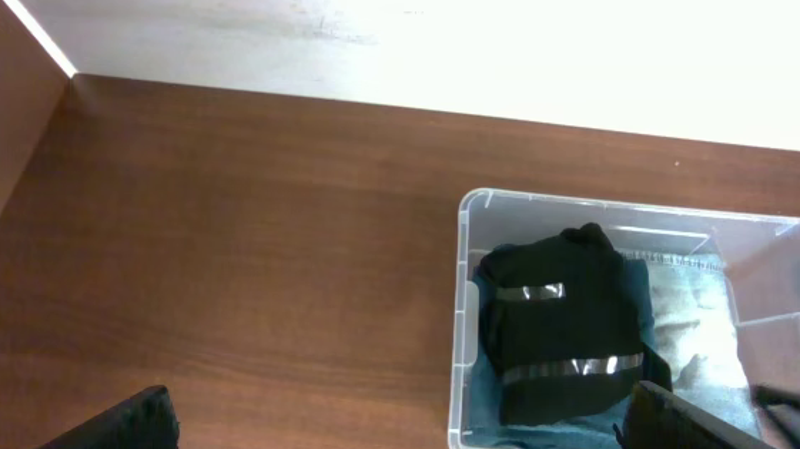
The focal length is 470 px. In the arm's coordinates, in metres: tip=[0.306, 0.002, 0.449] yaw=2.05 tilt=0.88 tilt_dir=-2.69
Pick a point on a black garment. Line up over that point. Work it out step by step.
Black garment: at (579, 325)
Where the gripper would land: (390, 446)
Error right in the image ~ 0.180 m
Error up in the image ~ 0.107 m
Image right, in the arm's axes = (cos(yaw), sin(yaw)) = (cos(2.05), sin(2.05)) = (-0.461, 0.887)
Image up, in the arm's axes = (-sin(yaw), cos(yaw)) = (-0.887, -0.461)
Move = error right * image right + error up * image up = 0.180 * (-0.461, 0.887) + 0.107 * (-0.887, -0.461) = (-0.178, 0.110) m
Goal = tip + move = (0.306, 0.002) + (-0.178, 0.110) = (0.128, 0.112) m
Length of the move = sqrt((-0.178)**2 + 0.110**2) = 0.209 m
Already lined up (within 0.02 m)? 0.209 >= 0.02, so no
